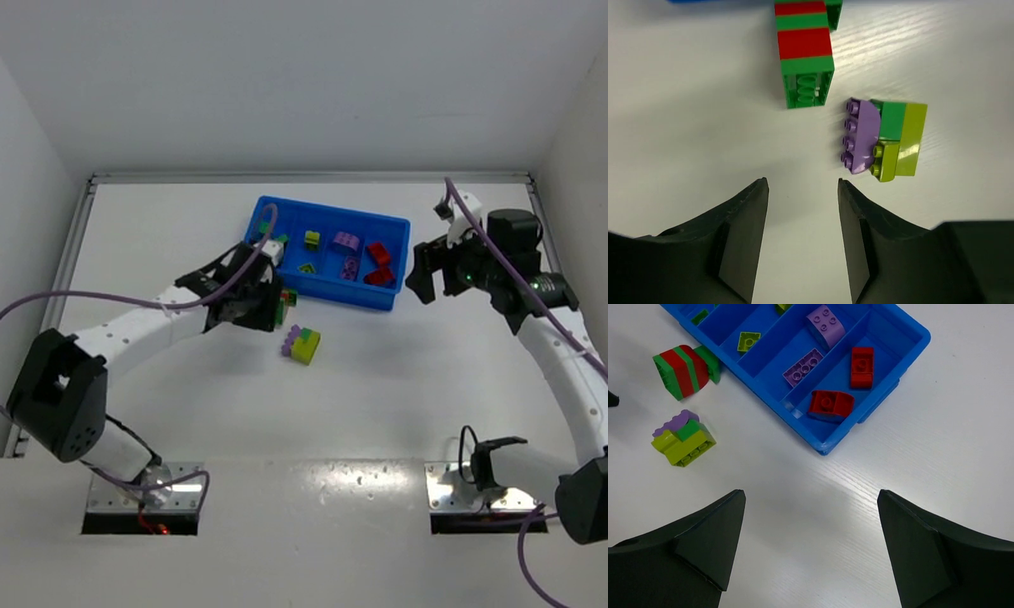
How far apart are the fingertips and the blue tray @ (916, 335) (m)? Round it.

about 0.27 m

